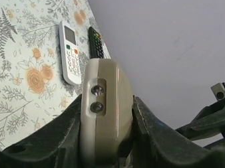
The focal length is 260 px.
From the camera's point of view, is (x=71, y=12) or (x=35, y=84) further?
(x=71, y=12)

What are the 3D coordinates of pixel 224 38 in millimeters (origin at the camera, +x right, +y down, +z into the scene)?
(313, -128, 719)

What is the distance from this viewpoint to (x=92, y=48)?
66.8 centimetres

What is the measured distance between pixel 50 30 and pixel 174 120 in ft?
1.61

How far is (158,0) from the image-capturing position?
750 millimetres

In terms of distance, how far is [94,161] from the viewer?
0.324ft

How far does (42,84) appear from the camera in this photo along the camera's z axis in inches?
17.88

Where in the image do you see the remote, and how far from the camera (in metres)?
(104, 120), 0.101 metres

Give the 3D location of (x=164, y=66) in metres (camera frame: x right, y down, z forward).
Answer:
(0.159, -0.053, 0.791)

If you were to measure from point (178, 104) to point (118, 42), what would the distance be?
0.27 m

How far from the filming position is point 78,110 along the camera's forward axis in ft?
0.38

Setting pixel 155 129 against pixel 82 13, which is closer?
pixel 155 129

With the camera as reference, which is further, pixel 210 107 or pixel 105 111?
pixel 210 107

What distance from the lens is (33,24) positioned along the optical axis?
485 mm

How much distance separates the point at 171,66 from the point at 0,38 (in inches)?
20.58

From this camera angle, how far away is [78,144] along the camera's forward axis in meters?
0.10

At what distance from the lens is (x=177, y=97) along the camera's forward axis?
2.635 feet
